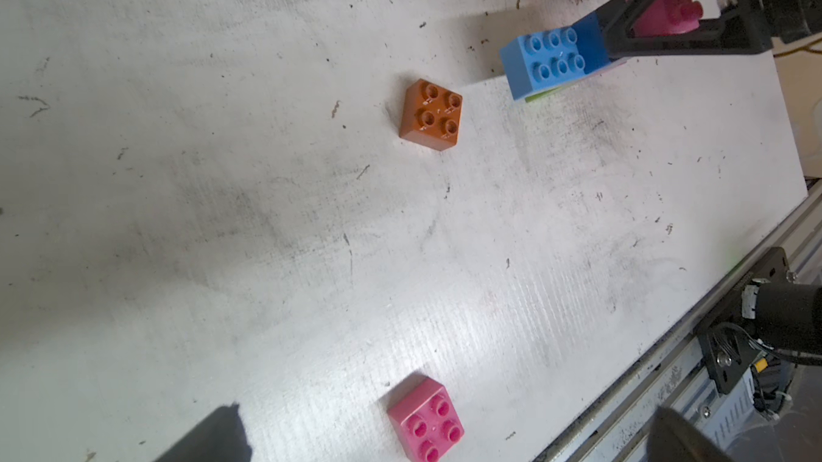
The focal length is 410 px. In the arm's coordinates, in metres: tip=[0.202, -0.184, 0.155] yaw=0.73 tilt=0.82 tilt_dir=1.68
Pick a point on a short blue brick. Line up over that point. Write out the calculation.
Short blue brick: pixel (543, 60)
Going straight down, the gripper lands at: (303, 342)
Offset right in the image ≈ 0.120 m
Offset up in the image ≈ 0.153 m
Image right, in the arm's axes = (cos(yaw), sin(yaw)) = (cos(0.73), sin(0.73)) = (0.745, 0.667)
Image up, in the arm's axes = (-sin(yaw), cos(yaw)) = (-0.667, 0.745)
Move = offset right * image right + offset up * image up = 0.120 * (0.745, 0.667) + 0.153 * (-0.667, 0.745) = (-0.013, 0.194) m
Goal = tip + move = (0.202, -0.184) + (-0.013, 0.194) = (0.189, 0.010) m
Distance to move = sqrt((-0.013)^2 + 0.194^2) = 0.194 m
Already lined up (within 0.02 m)? 0.194 >= 0.02, so no
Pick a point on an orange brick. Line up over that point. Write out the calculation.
Orange brick: pixel (430, 124)
Going straight down, the gripper lands at: (303, 342)
Offset right in the image ≈ 0.062 m
Offset up in the image ≈ 0.115 m
Image right, in the arm's axes = (cos(yaw), sin(yaw)) = (cos(0.73), sin(0.73)) = (0.745, 0.667)
Image up, in the arm's axes = (-sin(yaw), cos(yaw)) = (-0.667, 0.745)
Move = offset right * image right + offset up * image up = 0.062 * (0.745, 0.667) + 0.115 * (-0.667, 0.745) = (-0.031, 0.127) m
Goal = tip + move = (0.202, -0.184) + (-0.031, 0.127) = (0.171, -0.057) m
Distance to move = sqrt((-0.031)^2 + 0.127^2) = 0.131 m
Already lined up (within 0.02 m)? 0.131 >= 0.02, so no
